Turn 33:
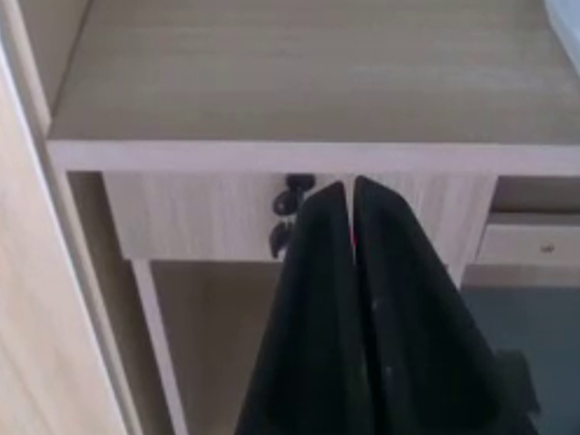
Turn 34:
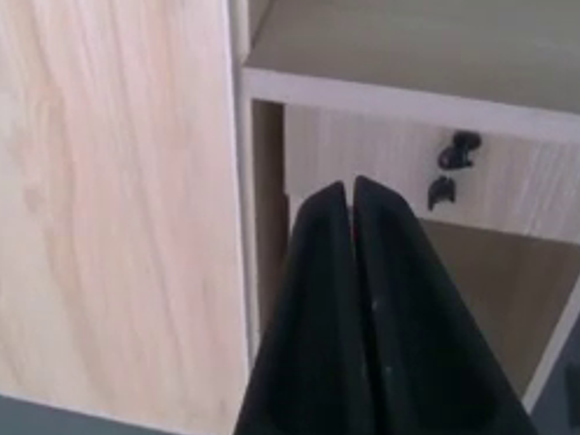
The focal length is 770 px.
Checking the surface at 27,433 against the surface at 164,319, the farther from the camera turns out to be the surface at 27,433.
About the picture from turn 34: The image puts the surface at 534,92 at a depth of 53.3 centimetres.
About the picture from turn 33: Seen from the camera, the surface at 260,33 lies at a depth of 56.8 centimetres.
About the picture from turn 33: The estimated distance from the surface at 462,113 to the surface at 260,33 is 16.0 centimetres.
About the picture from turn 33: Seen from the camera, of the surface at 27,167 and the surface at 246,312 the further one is the surface at 246,312.
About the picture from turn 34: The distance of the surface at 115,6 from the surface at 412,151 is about 23.6 centimetres.
